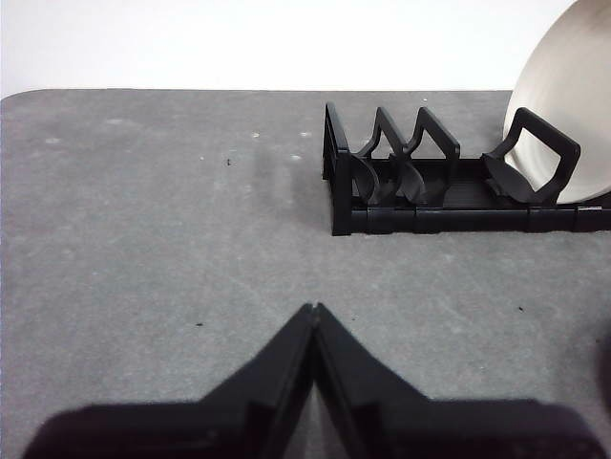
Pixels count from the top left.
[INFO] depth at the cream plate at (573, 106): 416 millimetres
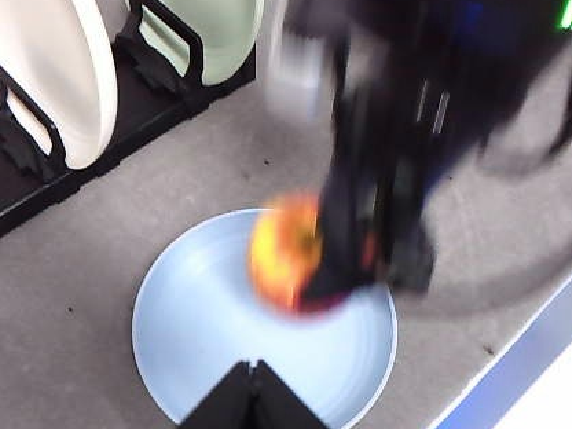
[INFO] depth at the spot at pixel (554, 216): 558 millimetres
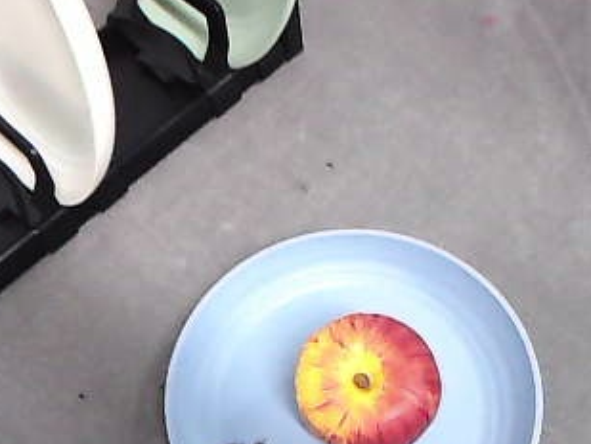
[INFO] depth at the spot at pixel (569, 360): 484 millimetres
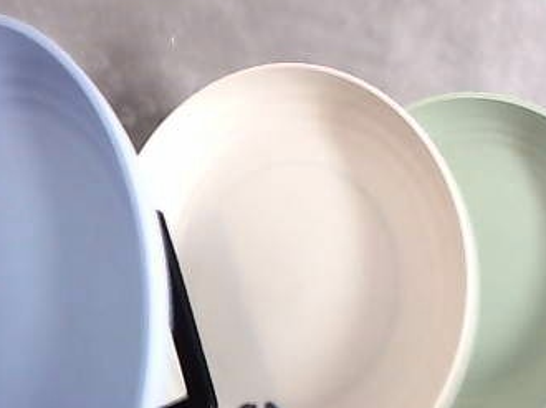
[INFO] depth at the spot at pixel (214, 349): 375 millimetres
